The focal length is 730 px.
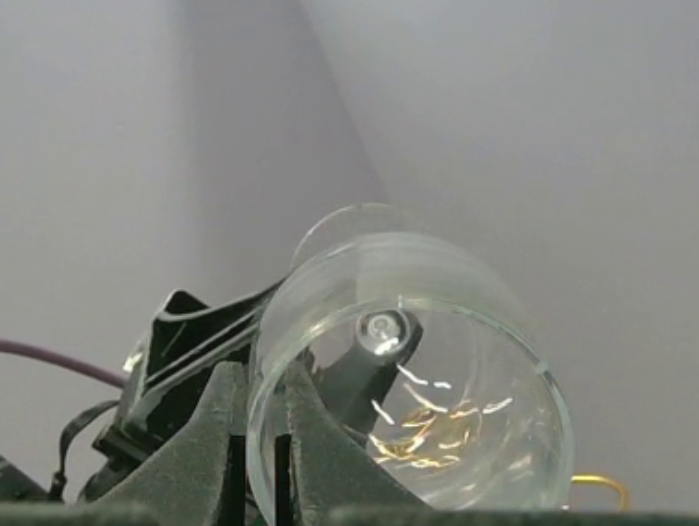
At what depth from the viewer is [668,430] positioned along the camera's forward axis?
2.636 ft

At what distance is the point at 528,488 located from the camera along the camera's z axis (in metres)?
0.164

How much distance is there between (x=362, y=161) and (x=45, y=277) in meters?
0.438

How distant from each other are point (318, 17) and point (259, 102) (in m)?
0.138

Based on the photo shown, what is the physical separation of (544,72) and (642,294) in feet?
0.790

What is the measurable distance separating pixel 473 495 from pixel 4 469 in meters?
0.203

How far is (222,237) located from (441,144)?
0.930ft

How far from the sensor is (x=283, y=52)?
0.946 metres

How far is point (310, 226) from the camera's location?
93.4 cm

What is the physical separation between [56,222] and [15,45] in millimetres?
205

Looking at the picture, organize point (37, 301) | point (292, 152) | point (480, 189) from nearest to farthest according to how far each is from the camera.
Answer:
point (37, 301)
point (480, 189)
point (292, 152)

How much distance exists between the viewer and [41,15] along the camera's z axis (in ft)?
2.642

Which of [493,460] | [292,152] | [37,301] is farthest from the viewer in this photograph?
[292,152]

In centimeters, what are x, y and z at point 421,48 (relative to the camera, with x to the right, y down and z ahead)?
(7.8, -24.0, 84.0)

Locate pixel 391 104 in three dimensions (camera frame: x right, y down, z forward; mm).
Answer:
(50, -195, 916)

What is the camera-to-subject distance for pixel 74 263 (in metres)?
0.787

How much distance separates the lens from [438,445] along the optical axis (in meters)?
0.174

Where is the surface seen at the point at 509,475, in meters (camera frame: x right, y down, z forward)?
(0.036, 0.048, 0.167)

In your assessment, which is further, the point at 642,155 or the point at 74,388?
the point at 74,388

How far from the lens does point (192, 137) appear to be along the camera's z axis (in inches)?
34.40

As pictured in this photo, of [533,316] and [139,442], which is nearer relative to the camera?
[139,442]

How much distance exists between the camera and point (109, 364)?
79.0cm

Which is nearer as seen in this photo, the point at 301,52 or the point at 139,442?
the point at 139,442
